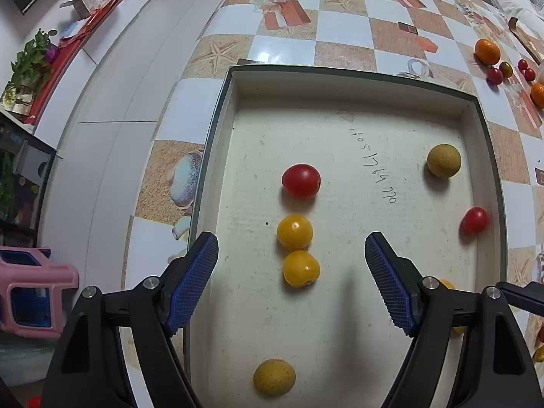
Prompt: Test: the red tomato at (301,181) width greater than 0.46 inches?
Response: Yes.

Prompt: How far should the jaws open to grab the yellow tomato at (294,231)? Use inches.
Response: Around 0.9 inches.

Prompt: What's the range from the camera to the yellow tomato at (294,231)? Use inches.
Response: Around 5.2 inches.

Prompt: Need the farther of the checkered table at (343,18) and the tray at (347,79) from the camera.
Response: The checkered table.

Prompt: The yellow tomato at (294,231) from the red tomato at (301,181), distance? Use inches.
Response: Around 1.2 inches.

